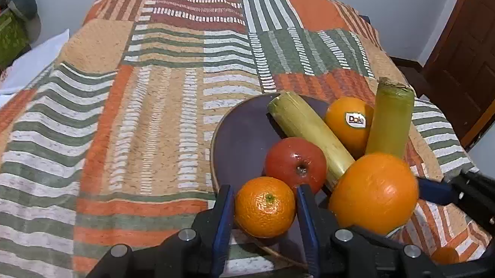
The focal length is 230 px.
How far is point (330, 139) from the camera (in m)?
0.199
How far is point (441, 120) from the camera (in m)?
0.327
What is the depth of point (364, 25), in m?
0.485
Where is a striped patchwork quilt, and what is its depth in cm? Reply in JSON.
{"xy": [95, 157], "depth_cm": 16.3}
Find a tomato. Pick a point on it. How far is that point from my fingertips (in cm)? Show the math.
Where the fingertips would meet: pixel (266, 193), depth: about 13.1 cm
Tomato: pixel (294, 160), depth: about 16.1 cm
Forward = object depth - fingertip depth = 16.1 - 13.1 = 3.0 cm
Right of the fingertips: about 2.0 cm
Down from the fingertips: about -1.5 cm
Straight-line distance = sqrt(forward^2 + right^2 + down^2) = sqrt(3.0^2 + 2.0^2 + (-1.5)^2) = 3.9 cm
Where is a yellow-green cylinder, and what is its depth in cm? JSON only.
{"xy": [394, 99], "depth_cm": 15.8}
